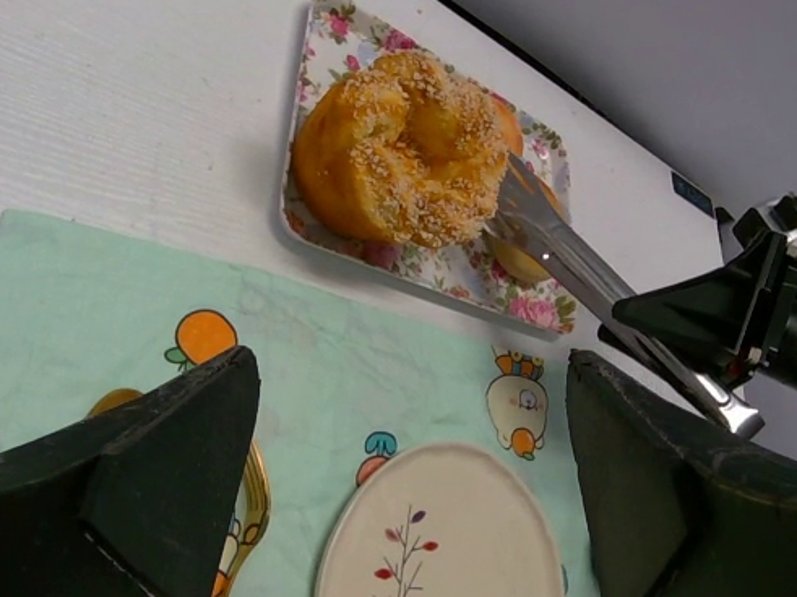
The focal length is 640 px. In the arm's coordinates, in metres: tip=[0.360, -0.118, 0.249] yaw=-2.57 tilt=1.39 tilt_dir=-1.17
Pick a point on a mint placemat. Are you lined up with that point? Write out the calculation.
Mint placemat: pixel (85, 313)
Going straight down, the gripper lands at: (102, 474)
Error right in the image: about -0.025 m
Error up in the image: about 0.076 m
Image right, in the arm's axes = (cos(yaw), sin(yaw)) = (cos(-2.57), sin(-2.57)) = (-0.841, -0.541)
Image up, in the arm's axes = (-sin(yaw), cos(yaw)) = (0.541, -0.841)
Move = error right * image right + error up * image up = -0.025 * (-0.841, -0.541) + 0.076 * (0.541, -0.841) = (0.062, -0.050) m
Goal = tip + move = (0.360, -0.118) + (0.062, -0.050) = (0.422, -0.168) m
Length of the move = sqrt(0.062^2 + (-0.050)^2) = 0.080 m
Lined up (within 0.02 m)? 0.080 >= 0.02, so no
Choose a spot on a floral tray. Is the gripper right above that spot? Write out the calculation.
Floral tray: pixel (344, 38)
Going straight down, the gripper lands at: (102, 474)
Error right in the image: about 0.101 m
Error up in the image: about 0.338 m
Image right, in the arm's axes = (cos(yaw), sin(yaw)) = (cos(-2.57), sin(-2.57)) = (-0.841, -0.541)
Image up, in the arm's axes = (-sin(yaw), cos(yaw)) = (0.541, -0.841)
Move = error right * image right + error up * image up = 0.101 * (-0.841, -0.541) + 0.338 * (0.541, -0.841) = (0.098, -0.339) m
Goal = tip + move = (0.360, -0.118) + (0.098, -0.339) = (0.458, -0.457) m
Length of the move = sqrt(0.098^2 + (-0.339)^2) = 0.353 m
Lined up (within 0.02 m)? 0.353 >= 0.02, so no
